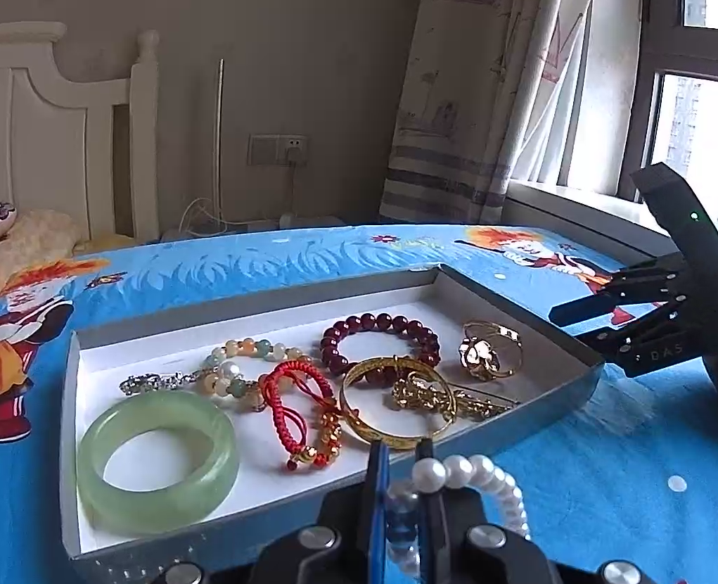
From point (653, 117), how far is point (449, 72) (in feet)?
1.777

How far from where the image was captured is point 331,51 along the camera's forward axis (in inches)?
43.67

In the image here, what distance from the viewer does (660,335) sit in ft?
0.700

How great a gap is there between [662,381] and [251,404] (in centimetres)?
29.6

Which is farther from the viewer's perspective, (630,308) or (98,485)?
(630,308)

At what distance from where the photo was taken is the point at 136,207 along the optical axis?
104.9cm

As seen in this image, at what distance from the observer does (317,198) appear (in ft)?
4.164

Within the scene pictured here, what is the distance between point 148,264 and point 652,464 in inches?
18.84

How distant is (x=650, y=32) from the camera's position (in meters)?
0.799

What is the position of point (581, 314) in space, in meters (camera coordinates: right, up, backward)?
(0.176, -0.014, -0.314)

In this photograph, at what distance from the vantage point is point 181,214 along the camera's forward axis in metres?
1.137

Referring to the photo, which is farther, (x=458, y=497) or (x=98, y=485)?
(x=98, y=485)

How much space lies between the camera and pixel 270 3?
3.260 ft

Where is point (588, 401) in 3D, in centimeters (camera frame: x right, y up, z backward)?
(14.9, -6.8, -24.6)

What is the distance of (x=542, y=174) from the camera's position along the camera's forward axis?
2.971ft

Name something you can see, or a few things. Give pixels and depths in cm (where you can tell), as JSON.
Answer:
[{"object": "red cord bracelet", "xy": [299, 406]}, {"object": "white pearl necklace", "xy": [475, 476]}, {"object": "gold bangle", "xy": [387, 406]}, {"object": "green jade bangle", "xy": [158, 462]}, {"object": "grey tray", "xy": [552, 409], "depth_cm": 21.5}, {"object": "dark red bead bracelet", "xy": [380, 343]}]

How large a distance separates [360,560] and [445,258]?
446mm

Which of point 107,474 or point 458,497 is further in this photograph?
point 107,474
